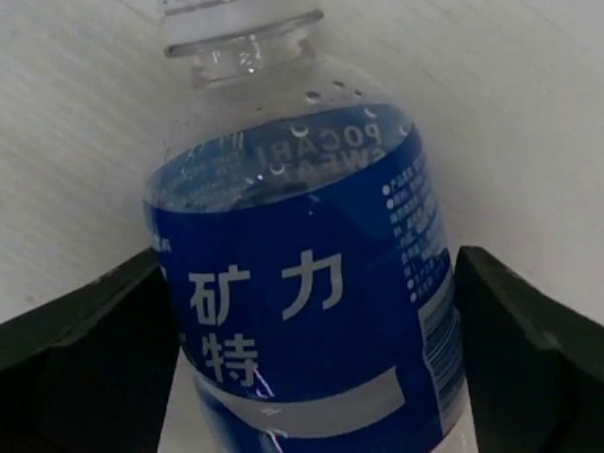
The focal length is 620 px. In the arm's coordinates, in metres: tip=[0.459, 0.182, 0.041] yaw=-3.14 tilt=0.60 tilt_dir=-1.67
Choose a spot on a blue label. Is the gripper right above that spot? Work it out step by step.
Blue label: pixel (312, 291)
Where the gripper would land: (323, 260)
Gap right in the image ≈ -0.003 m
Gap up in the image ≈ 0.010 m (as if seen from straight overhead; perspective puts the point's pixel below the landing spot)
Image right, in the arm's axes = (cos(yaw), sin(yaw)) = (cos(-3.14), sin(-3.14)) = (-1.000, -0.002)
Image up, in the arm's axes = (-sin(yaw), cos(yaw)) = (0.002, -1.000)
Move = gap right × image right + gap up × image up = -0.003 × (-1.000, -0.002) + 0.010 × (0.002, -1.000) = (0.003, -0.010) m
New position = tip + move = (0.459, 0.182) + (0.003, -0.010) = (0.462, 0.172) m
Distance to move = √(0.003² + (-0.010)²) = 0.010 m
Lined up (within 0.02 m)? 0.010 < 0.02, so yes
